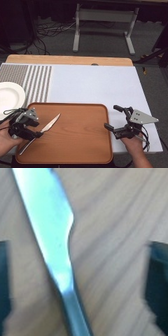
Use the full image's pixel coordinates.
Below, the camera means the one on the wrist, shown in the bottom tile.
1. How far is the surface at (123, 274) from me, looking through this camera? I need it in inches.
Looks like 5.7 in.
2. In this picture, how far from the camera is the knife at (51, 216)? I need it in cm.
That's 14.4 cm.
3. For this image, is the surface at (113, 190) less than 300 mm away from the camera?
Yes.
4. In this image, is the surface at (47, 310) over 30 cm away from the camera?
No.
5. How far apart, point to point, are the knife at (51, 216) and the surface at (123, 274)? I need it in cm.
My estimate is 4.8 cm.
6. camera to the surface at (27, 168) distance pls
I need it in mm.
I'd say 146 mm.
